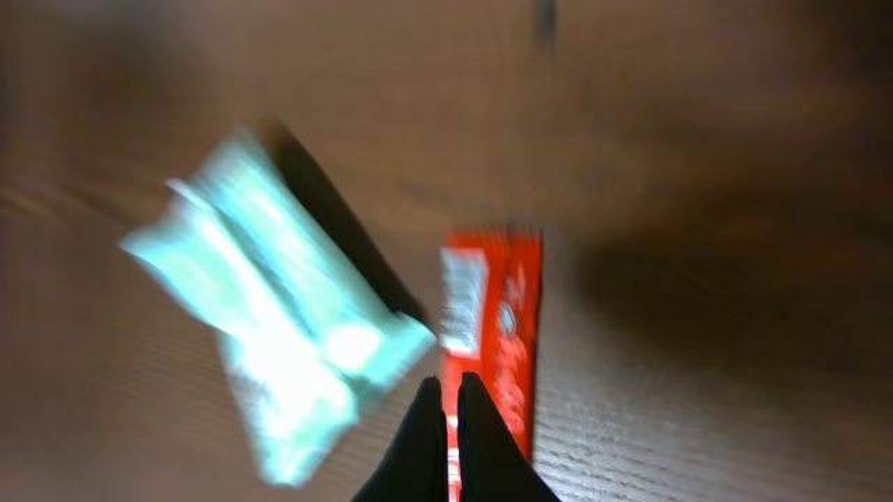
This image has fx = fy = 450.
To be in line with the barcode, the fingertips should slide 9 mm to the right.
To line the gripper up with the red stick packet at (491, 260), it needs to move 18 mm to the right.
